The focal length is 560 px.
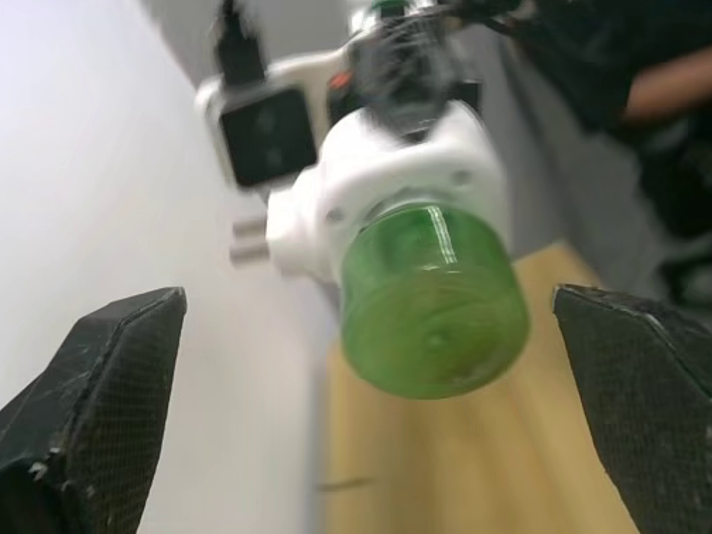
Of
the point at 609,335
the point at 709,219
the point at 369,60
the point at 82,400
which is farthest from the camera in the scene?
the point at 709,219

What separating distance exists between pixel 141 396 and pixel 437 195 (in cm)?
10.0

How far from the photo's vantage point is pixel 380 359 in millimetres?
137

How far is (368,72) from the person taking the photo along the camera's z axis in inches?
7.21

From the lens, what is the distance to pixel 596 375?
92 mm

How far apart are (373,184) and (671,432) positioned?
0.097m

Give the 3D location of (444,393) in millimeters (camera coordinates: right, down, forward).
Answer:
(22, 31, 141)

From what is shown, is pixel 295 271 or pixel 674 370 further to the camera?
pixel 295 271

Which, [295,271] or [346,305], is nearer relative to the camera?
[346,305]

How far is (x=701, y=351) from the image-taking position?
7.4 cm

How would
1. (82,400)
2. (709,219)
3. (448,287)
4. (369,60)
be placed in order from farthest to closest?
(709,219) > (369,60) > (448,287) > (82,400)

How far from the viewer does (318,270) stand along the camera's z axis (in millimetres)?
178

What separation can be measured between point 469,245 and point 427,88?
5.6cm

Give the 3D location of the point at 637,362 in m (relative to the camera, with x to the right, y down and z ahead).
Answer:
(0.040, 0.014, 0.081)

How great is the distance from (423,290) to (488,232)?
2.8 cm

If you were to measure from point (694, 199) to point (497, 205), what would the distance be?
3.280ft

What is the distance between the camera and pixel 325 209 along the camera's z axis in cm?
15.8

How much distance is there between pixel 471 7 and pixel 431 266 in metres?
0.227

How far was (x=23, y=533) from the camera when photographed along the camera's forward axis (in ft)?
0.187

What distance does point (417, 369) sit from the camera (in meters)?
0.137

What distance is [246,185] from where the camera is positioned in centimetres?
23.4

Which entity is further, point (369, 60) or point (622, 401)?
point (369, 60)

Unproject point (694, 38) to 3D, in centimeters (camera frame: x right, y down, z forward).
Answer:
(55.3, -37.3, 92.7)
